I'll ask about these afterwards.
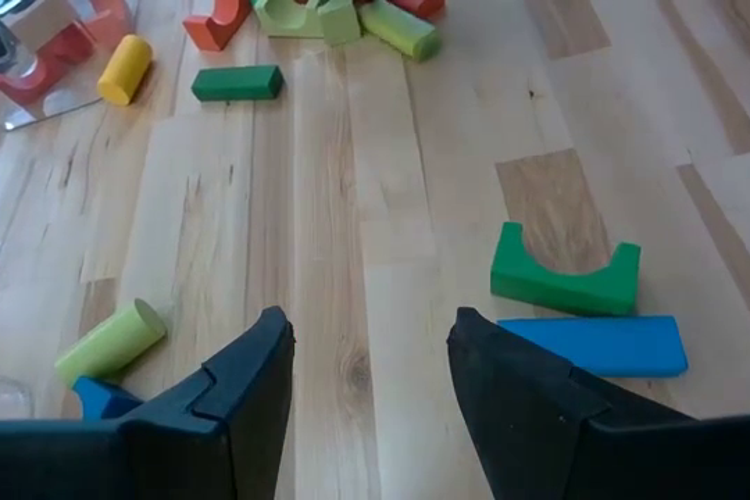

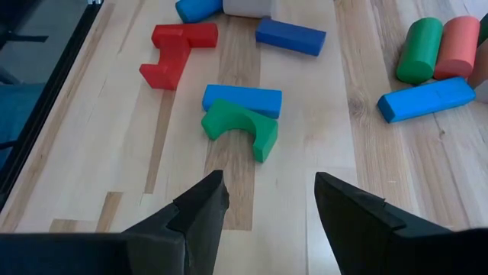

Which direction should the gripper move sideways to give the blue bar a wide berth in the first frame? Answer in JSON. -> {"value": "left"}
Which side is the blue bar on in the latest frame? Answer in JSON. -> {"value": "right"}
